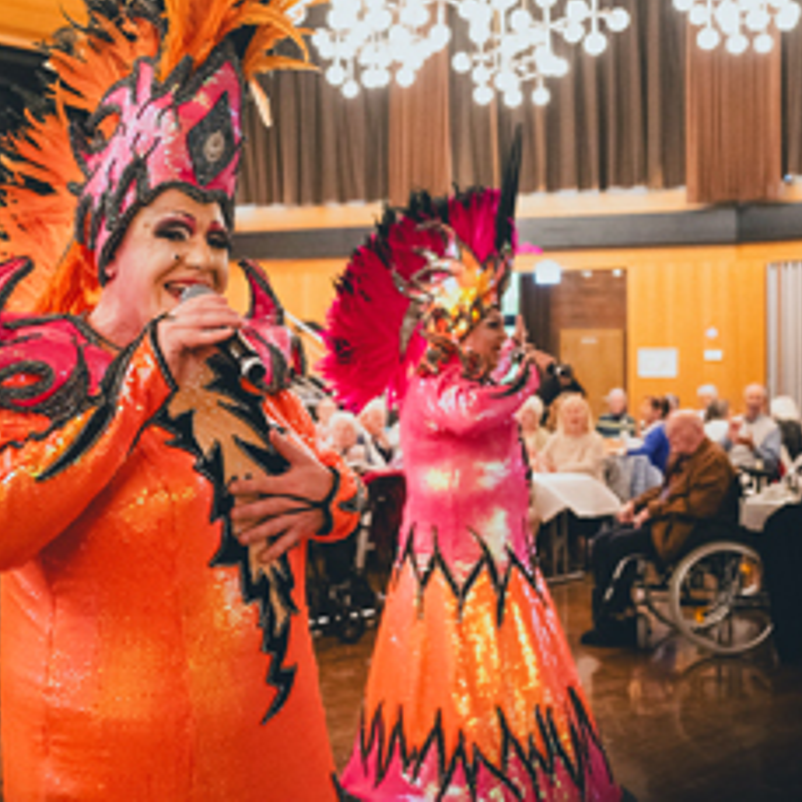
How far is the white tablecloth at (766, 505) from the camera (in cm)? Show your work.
Endpoints: (740, 523), (784, 488)
Real size ≈ 31.3 cm
Apparent size = √((784 - 740)² + (523 - 488)²) = 56 px
Focal length ≈ 1070 px
Distance = focal length × real size / apparent size = 1070 × 31.3 / 56 = 598.1 cm
